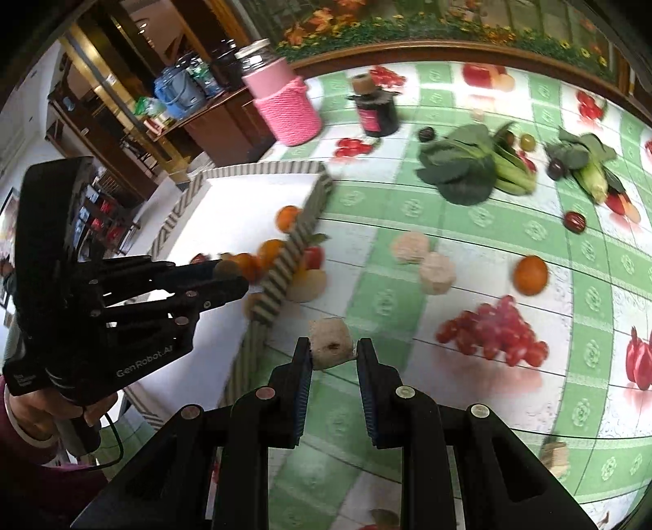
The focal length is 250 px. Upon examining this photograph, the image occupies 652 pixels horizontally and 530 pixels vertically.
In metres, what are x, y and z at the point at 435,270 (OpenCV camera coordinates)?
(0.076, -0.007, 0.176)

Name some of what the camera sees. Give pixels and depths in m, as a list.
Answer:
- green-checked tablecloth (407, 204): 0.235 m
- pale beige cut chunk (329, 343): 0.109 m

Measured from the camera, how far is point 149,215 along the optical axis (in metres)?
2.344

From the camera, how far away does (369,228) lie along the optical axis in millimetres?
237

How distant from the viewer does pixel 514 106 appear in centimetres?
24.1

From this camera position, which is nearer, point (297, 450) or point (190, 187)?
point (297, 450)

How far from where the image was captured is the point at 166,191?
8.121 ft

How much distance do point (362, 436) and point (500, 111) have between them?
457mm

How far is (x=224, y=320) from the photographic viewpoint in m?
0.237

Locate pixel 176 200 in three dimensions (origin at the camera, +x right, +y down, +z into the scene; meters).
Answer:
(-1.643, -0.846, 2.170)

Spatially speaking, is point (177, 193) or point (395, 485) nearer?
point (395, 485)

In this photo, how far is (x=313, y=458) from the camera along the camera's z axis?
0.158 m

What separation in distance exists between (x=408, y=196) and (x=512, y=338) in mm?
167

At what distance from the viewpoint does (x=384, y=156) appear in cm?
28.1

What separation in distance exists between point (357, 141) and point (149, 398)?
1.421ft

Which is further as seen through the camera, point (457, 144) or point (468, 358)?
point (457, 144)

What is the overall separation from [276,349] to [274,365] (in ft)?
0.047

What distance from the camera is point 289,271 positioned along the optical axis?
9.18 inches
